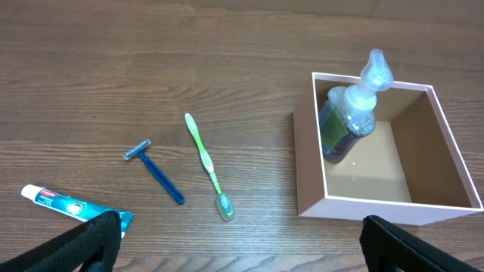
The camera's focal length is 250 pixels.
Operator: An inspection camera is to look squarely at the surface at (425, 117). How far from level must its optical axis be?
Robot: approx. 1°
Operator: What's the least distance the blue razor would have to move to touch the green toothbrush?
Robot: approx. 4.2 cm
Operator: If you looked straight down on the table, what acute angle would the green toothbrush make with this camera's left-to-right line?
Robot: approx. 65°
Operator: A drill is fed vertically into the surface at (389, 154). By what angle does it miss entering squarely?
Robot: approx. 0°
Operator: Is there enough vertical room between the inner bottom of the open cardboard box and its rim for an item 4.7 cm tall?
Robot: yes
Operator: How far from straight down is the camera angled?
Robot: approx. 30°
